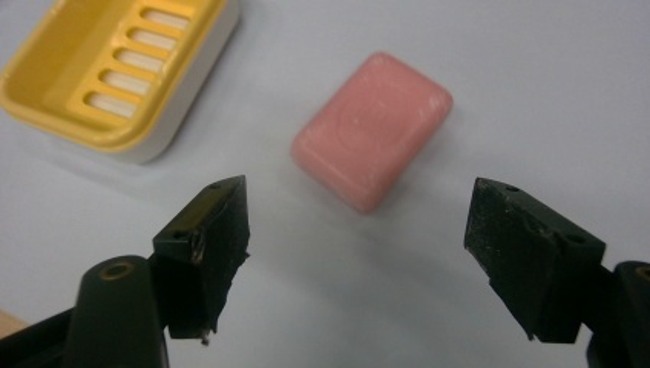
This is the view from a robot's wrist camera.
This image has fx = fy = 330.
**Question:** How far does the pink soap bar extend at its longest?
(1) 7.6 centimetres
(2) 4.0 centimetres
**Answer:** (1) 7.6 centimetres

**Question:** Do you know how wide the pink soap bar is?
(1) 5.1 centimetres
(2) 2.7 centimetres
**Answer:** (1) 5.1 centimetres

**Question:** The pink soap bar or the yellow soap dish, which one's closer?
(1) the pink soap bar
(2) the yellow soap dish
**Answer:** (1) the pink soap bar

